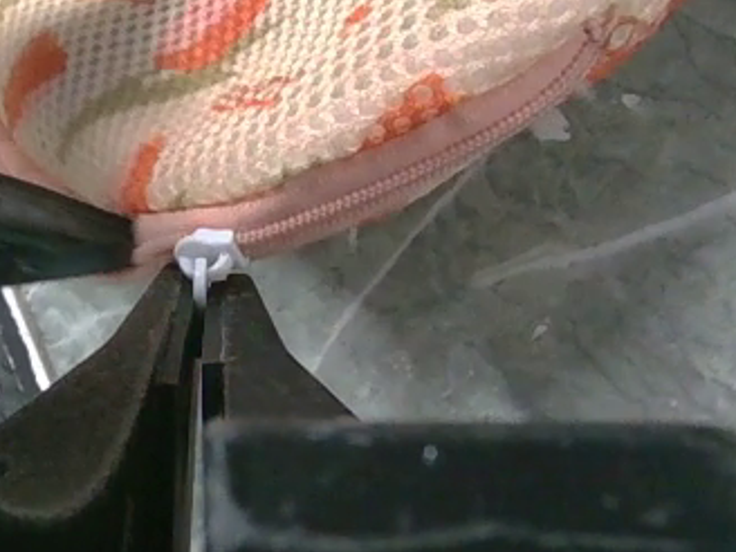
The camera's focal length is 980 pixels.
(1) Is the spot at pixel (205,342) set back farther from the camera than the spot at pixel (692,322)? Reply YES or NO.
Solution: NO
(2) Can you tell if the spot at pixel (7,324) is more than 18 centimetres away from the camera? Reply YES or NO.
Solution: YES
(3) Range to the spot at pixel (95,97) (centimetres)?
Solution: approx. 16.2 centimetres
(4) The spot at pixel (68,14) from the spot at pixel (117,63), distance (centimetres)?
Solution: approx. 2.3 centimetres
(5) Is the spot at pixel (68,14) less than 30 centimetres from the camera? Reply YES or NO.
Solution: YES
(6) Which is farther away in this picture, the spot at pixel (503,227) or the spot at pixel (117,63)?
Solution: the spot at pixel (503,227)
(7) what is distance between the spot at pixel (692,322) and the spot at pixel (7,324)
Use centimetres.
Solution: approx. 17.8 centimetres
